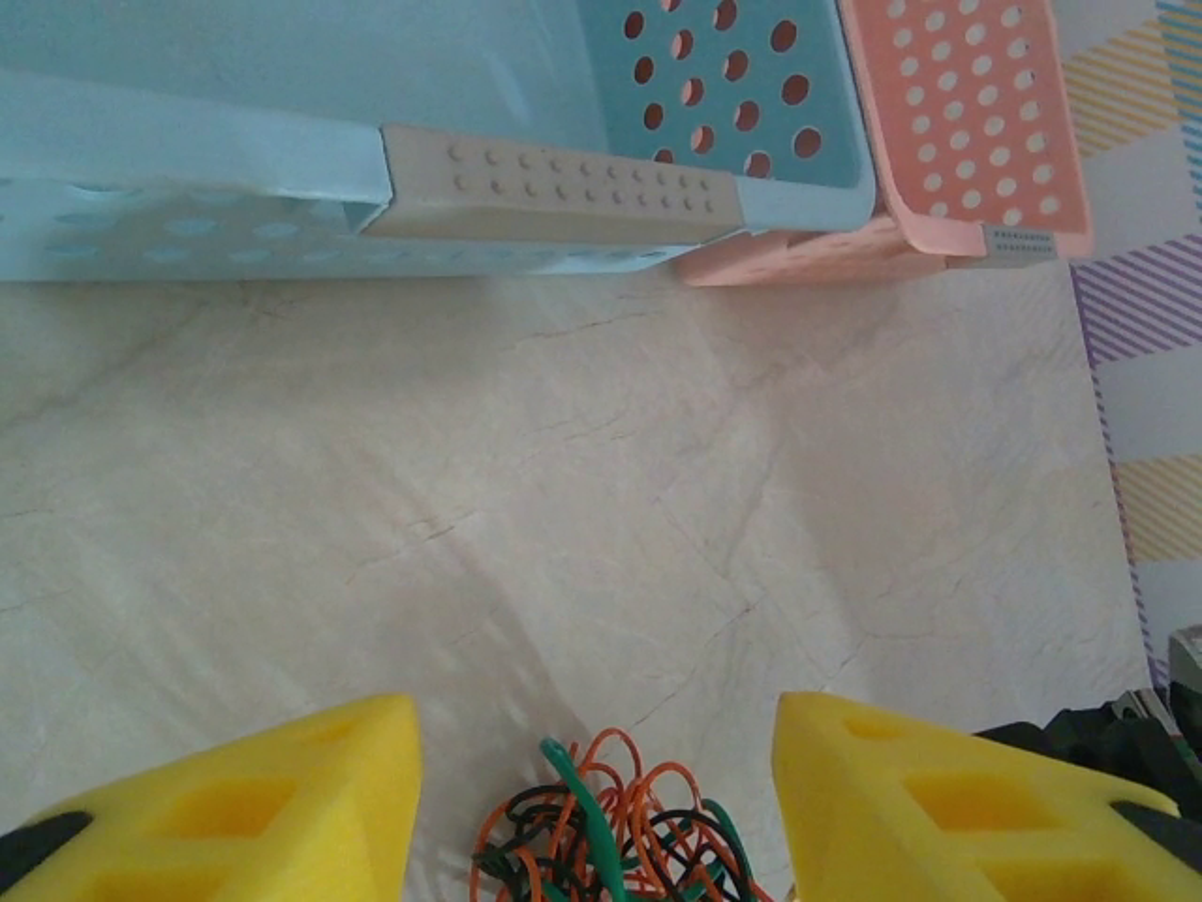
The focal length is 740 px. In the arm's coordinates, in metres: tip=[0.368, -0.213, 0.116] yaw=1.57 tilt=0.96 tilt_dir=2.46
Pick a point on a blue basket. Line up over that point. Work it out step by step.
Blue basket: pixel (190, 139)
Spot straight below the gripper: (308, 690)
Error right in the picture ≈ -0.052 m
Error up in the picture ≈ 0.065 m
Picture right, in the arm's axes = (cos(yaw), sin(yaw)) = (cos(1.57), sin(1.57)) = (0.001, 1.000)
Picture up, in the arm's axes = (-sin(yaw), cos(yaw)) = (-1.000, 0.001)
Move = error right × picture right + error up × picture up = -0.052 × (0.001, 1.000) + 0.065 × (-1.000, 0.001) = (-0.065, -0.052) m
New position = tip + move = (0.368, -0.213) + (-0.065, -0.052) = (0.303, -0.265) m
Length of the move = √((-0.065)² + (-0.052)²) = 0.083 m
Lined up before moving (within 0.02 m)? 0.083 ≥ 0.02, so no
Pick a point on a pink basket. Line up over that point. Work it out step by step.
Pink basket: pixel (962, 79)
Spot straight below the gripper: (308, 690)
Error right in the picture ≈ 0.271 m
Error up in the picture ≈ 0.268 m
Picture right, in the arm's axes = (cos(yaw), sin(yaw)) = (cos(1.57), sin(1.57)) = (0.001, 1.000)
Picture up, in the arm's axes = (-sin(yaw), cos(yaw)) = (-1.000, 0.001)
Move = error right × picture right + error up × picture up = 0.271 × (0.001, 1.000) + 0.268 × (-1.000, 0.001) = (-0.268, 0.271) m
New position = tip + move = (0.368, -0.213) + (-0.268, 0.271) = (0.100, 0.058) m
Length of the move = √((-0.268)² + 0.271²) = 0.381 m
Lined up before moving (within 0.02 m)? 0.381 ≥ 0.02, so no
